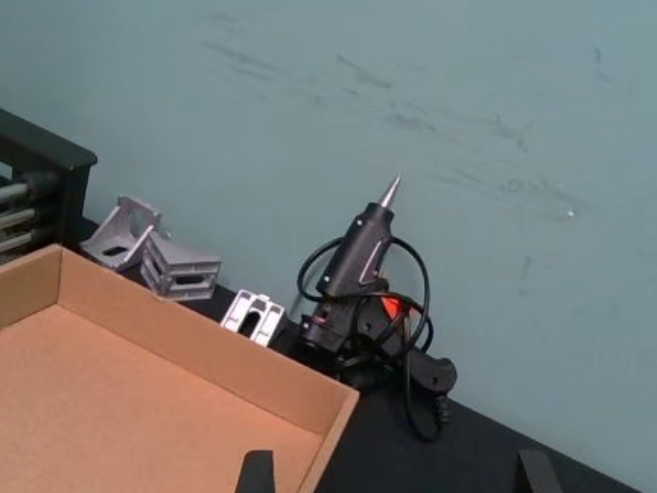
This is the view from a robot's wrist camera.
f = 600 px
Q: Now determine: the surface at x=599, y=189 or the surface at x=31, y=104, which is farther from the camera?
A: the surface at x=31, y=104
Q: Checking: how far is the surface at x=549, y=218 from my camera right now (metres)?
A: approximately 0.382 m
Q: What's the distance from my viewpoint to the surface at x=552, y=335 (metres)?
A: approximately 0.402 m
